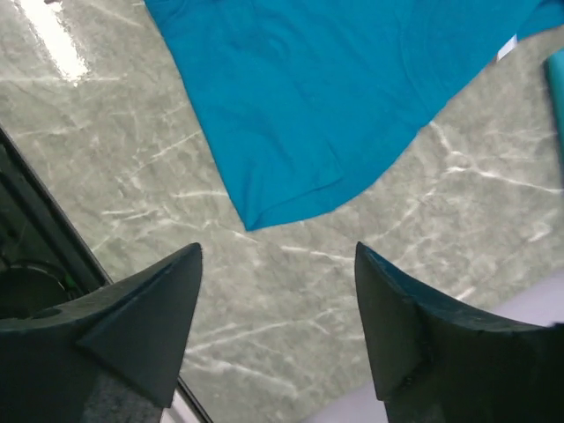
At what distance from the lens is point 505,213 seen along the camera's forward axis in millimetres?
364

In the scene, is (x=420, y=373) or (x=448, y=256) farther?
(x=448, y=256)

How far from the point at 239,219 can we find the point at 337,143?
0.351 feet

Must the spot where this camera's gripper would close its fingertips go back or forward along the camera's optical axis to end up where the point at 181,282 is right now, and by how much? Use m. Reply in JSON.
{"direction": "back", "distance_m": 0.028}

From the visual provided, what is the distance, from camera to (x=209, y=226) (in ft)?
0.961

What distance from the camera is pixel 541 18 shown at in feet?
1.025

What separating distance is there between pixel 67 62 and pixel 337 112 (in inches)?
8.02

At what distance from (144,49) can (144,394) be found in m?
0.237

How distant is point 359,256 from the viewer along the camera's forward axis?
0.452 feet

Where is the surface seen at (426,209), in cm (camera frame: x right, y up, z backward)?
(13.6, 0.0, -34.0)

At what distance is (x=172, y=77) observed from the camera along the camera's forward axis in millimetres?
257

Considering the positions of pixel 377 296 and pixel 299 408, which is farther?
pixel 299 408

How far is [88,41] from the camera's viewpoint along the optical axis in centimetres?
23.9

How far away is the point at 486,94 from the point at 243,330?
0.319 metres

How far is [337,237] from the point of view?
0.325m

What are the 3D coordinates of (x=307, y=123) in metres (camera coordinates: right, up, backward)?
(0.016, 0.072, -0.289)

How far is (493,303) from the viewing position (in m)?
0.394

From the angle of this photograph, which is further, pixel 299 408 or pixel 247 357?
pixel 299 408

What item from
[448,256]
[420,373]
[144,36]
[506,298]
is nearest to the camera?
[420,373]

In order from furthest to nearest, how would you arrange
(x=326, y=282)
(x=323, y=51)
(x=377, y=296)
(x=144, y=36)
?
(x=326, y=282) → (x=323, y=51) → (x=144, y=36) → (x=377, y=296)

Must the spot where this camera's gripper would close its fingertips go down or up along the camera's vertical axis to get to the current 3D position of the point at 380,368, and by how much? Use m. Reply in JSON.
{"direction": "down", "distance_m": 0.031}

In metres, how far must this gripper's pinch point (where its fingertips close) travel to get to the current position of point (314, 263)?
0.182

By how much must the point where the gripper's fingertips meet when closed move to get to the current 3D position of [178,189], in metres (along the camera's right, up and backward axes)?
(-0.084, 0.034, -0.131)

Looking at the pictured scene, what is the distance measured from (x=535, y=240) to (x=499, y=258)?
0.160ft

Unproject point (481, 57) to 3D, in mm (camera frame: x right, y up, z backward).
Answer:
(173, 136, -308)

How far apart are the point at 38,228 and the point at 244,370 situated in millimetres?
220

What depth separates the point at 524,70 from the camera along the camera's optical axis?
325mm
